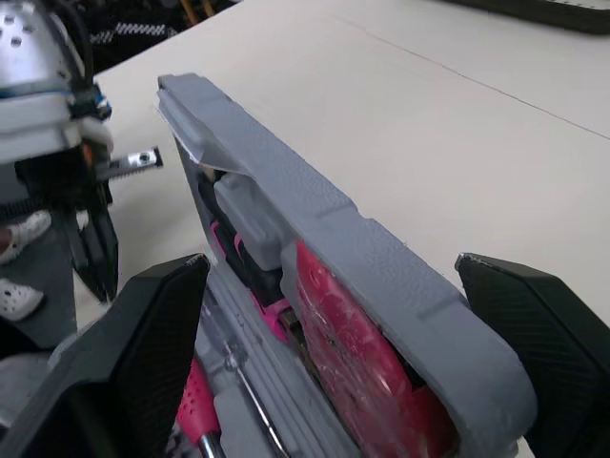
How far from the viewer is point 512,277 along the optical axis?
0.241ft

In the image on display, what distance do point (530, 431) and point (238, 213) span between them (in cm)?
10.8

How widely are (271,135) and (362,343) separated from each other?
7.6 centimetres

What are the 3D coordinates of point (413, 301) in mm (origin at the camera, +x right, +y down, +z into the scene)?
(21, 13, 72)

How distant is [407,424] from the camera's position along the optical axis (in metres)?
0.067

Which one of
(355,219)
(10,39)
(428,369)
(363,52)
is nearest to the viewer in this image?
(428,369)

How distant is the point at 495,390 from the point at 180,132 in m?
0.139

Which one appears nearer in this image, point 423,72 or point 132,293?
point 132,293

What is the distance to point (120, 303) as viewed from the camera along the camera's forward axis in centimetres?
6.7

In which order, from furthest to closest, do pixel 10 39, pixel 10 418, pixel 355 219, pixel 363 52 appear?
pixel 363 52 → pixel 10 418 → pixel 10 39 → pixel 355 219

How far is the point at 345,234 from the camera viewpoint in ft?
0.285

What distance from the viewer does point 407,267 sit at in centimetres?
7.9

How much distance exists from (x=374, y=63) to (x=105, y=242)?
0.325 metres

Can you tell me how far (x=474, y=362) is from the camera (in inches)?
2.48

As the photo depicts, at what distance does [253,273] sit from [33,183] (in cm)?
17.5

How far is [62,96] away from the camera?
186 millimetres

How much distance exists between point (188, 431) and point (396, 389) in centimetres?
15.5

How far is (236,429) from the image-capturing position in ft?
0.593

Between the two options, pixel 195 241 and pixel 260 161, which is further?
pixel 195 241

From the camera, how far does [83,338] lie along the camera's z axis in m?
0.060

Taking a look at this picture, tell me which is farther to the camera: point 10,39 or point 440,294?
point 10,39

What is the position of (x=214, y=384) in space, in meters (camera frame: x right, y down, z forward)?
(-0.051, 0.083, 0.203)

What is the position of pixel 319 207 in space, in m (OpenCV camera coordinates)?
(0.003, -0.006, 0.094)
